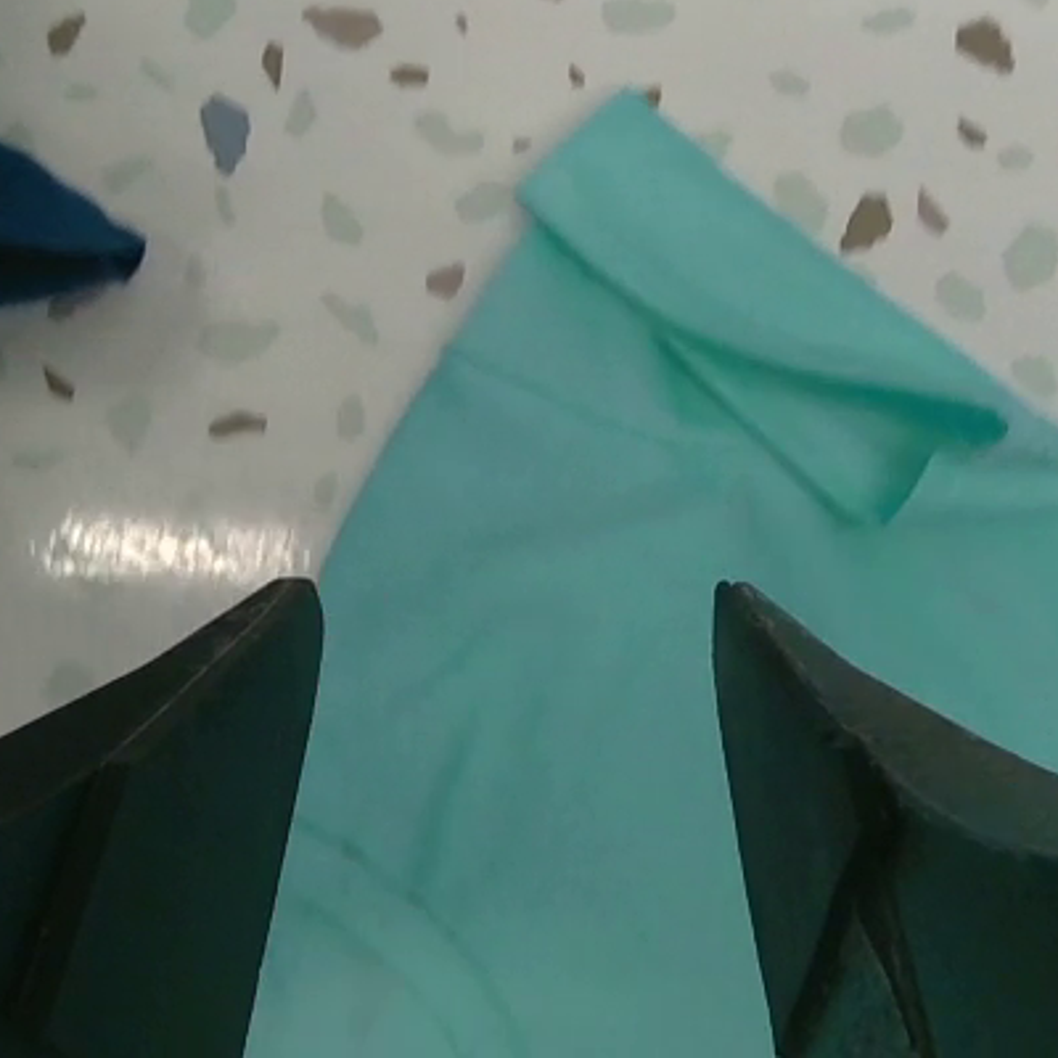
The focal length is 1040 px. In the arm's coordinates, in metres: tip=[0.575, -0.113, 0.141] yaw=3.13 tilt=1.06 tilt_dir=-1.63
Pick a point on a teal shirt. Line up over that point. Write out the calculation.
Teal shirt: pixel (673, 403)
Where the gripper would land: (484, 626)
Offset right in the picture ≈ 0.048 m
Offset up in the picture ≈ 0.059 m
Picture right, in the arm's axes = (cos(yaw), sin(yaw)) = (cos(3.13), sin(3.13)) = (-1.000, 0.012)
Picture up, in the arm's axes = (-sin(yaw), cos(yaw)) = (-0.012, -1.000)
Move = offset right × picture right + offset up × picture up = 0.048 × (-1.000, 0.012) + 0.059 × (-0.012, -1.000) = (-0.049, -0.058) m
Target = tip + move = (0.575, -0.113) + (-0.049, -0.058) = (0.526, -0.171) m
Length of the move = √((-0.049)² + (-0.058)²) = 0.076 m
Lined up already (within 0.02 m)? 0.076 ≥ 0.02, so no
